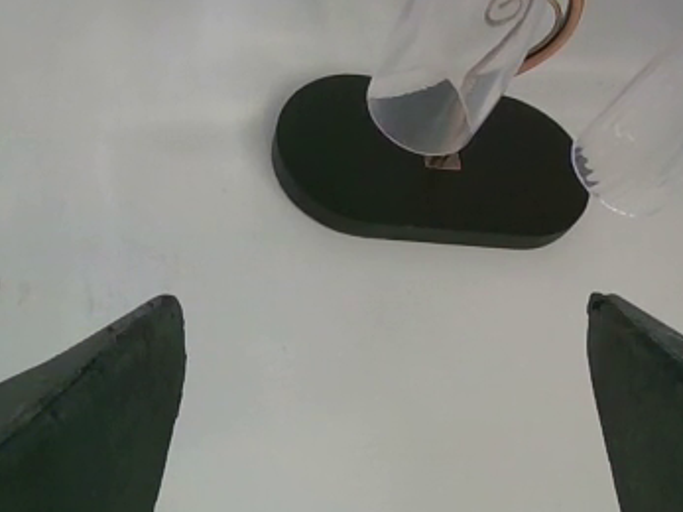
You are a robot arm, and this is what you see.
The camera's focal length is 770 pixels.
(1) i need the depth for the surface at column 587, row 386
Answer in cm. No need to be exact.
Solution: Approximately 46 centimetres.
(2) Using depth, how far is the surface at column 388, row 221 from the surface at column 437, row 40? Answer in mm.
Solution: Approximately 184 millimetres.
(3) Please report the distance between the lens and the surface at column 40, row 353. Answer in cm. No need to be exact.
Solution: Approximately 40 centimetres.
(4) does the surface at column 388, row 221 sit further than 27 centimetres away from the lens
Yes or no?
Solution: Yes.
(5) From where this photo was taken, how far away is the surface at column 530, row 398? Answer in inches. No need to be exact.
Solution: Approximately 18 inches.
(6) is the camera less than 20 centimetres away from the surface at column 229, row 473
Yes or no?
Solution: No.
